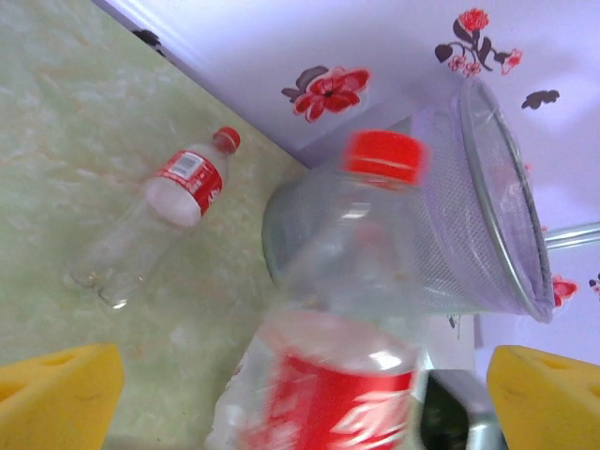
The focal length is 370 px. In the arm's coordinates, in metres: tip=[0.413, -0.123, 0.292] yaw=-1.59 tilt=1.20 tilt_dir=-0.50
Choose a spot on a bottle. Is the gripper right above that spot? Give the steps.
Bottle: at (113, 266)
Going straight down, the gripper lands at: (6, 377)
Gap right in the image ≈ 0.050 m
Gap up in the image ≈ 0.096 m
Image right, in the arm's axes = (cos(yaw), sin(yaw)) = (cos(-1.59), sin(-1.59)) = (-0.019, -1.000)
Image up, in the arm's axes = (-sin(yaw), cos(yaw)) = (1.000, -0.019)
Move = gap right * image right + gap up * image up = 0.050 * (-0.019, -1.000) + 0.096 * (1.000, -0.019) = (0.095, -0.052) m
Target = tip + move = (0.413, -0.123) + (0.095, -0.052) = (0.508, -0.175) m
Length of the move = sqrt(0.095^2 + (-0.052)^2) = 0.108 m
Lined up (within 0.02 m)? 0.108 >= 0.02, so no
